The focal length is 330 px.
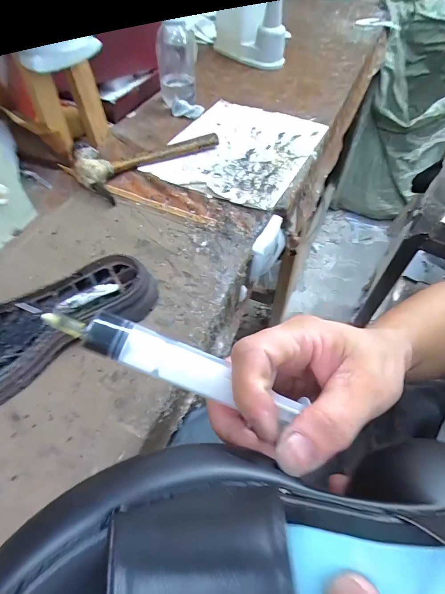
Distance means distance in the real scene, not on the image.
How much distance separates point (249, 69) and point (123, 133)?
424 millimetres

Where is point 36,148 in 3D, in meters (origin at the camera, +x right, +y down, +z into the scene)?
(-0.312, -0.248, 0.547)

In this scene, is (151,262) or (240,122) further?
(240,122)

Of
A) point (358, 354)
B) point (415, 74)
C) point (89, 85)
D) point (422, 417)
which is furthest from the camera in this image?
point (415, 74)

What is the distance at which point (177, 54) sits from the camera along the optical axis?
65.2 centimetres

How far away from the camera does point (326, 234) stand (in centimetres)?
143.7

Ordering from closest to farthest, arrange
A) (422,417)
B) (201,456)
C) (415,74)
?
(201,456), (422,417), (415,74)

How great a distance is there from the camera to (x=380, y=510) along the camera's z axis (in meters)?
0.14

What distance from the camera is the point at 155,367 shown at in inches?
6.35

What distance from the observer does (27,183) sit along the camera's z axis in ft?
1.72

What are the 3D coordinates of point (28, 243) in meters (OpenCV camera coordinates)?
(-0.268, -0.074, 0.452)

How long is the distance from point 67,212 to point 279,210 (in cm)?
31.5

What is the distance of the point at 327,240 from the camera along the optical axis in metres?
1.41

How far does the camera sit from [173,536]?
0.11 meters

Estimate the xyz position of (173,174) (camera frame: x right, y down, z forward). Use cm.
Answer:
(-8.0, -20.0, 53.4)

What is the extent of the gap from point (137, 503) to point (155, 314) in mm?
267

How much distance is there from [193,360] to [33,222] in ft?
1.38

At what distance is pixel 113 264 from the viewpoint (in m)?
0.38

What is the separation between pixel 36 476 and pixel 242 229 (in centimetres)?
35.8

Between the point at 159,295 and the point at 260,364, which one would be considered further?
the point at 159,295

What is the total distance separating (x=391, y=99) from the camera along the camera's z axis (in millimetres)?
1280

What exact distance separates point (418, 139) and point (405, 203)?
240 mm

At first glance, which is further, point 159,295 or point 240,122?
point 240,122
